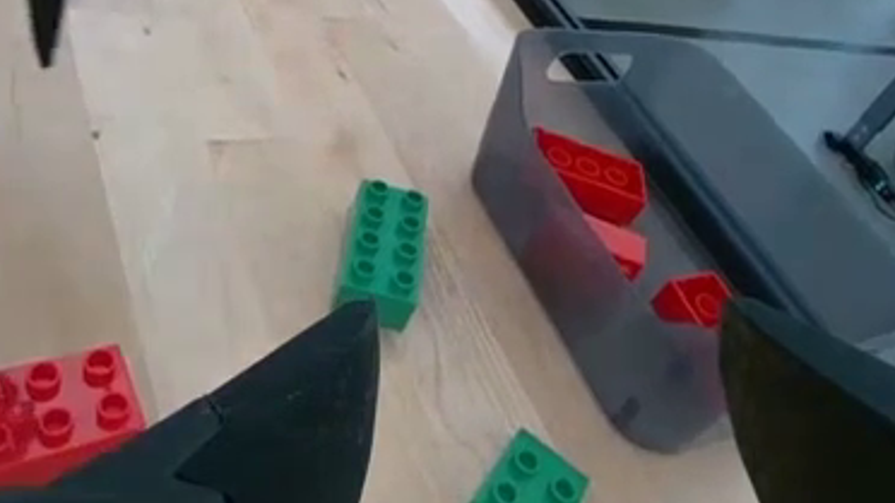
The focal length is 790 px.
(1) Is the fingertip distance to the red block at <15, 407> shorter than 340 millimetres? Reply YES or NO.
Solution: YES
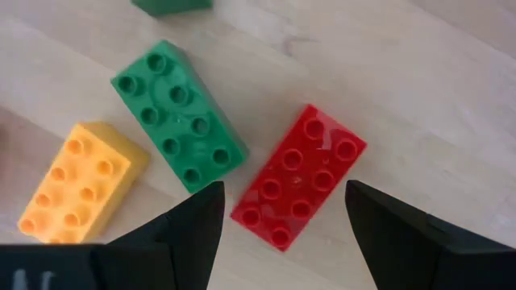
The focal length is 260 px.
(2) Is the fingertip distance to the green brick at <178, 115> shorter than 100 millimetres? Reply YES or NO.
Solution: YES
